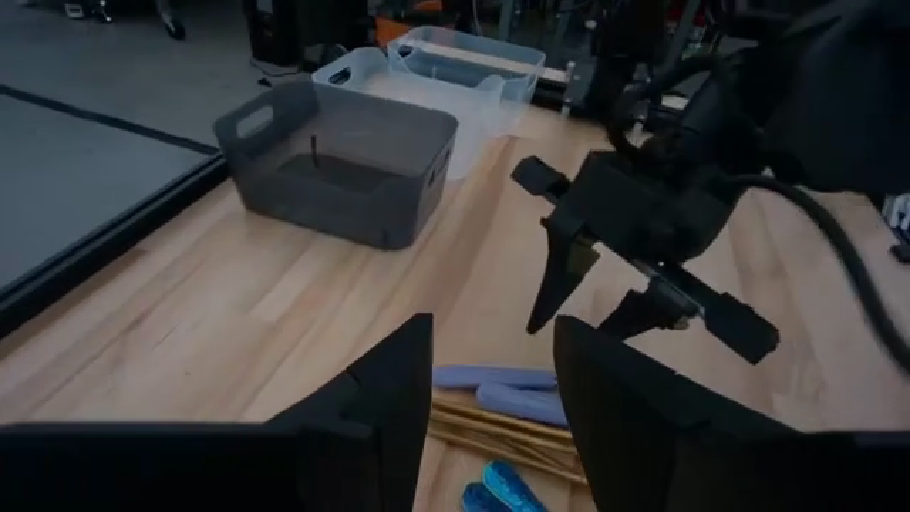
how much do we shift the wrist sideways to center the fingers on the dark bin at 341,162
left by 14.2 centimeters
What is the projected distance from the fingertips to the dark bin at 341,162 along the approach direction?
approx. 42.6 centimeters
